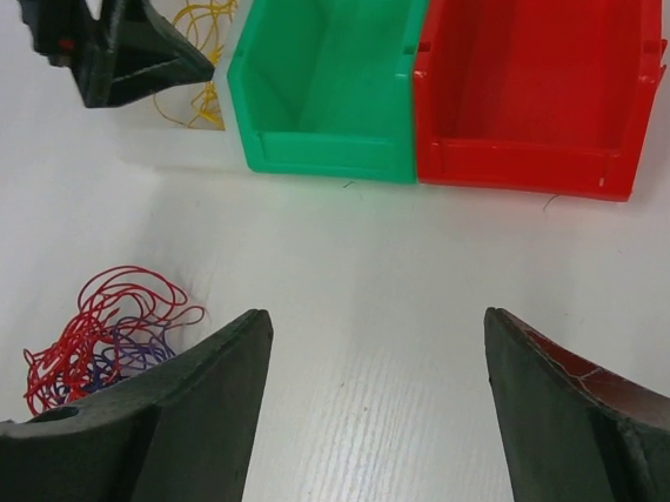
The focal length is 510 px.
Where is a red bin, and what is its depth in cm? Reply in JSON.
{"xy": [538, 69], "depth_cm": 34.1}
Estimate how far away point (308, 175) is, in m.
0.340
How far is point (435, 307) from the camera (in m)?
0.313
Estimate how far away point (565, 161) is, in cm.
27.6
